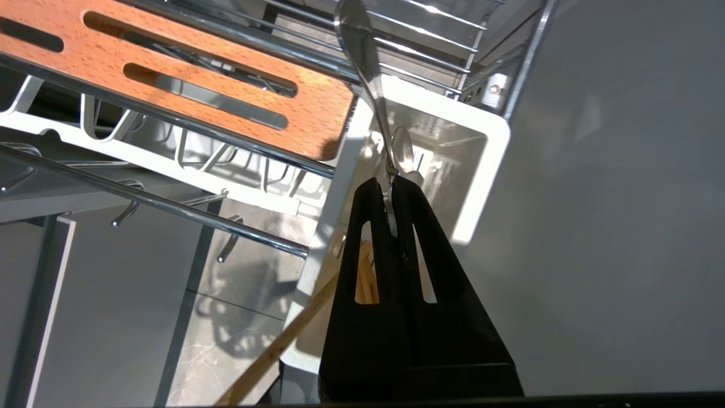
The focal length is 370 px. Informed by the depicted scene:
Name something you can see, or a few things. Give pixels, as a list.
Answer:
- pull-out dish rack [170, 198]
- slotted wooden strip [226, 79]
- shiny metal spoon [363, 62]
- white cutlery tub [482, 164]

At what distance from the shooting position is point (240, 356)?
0.94 meters

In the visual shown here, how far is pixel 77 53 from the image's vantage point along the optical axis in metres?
0.20
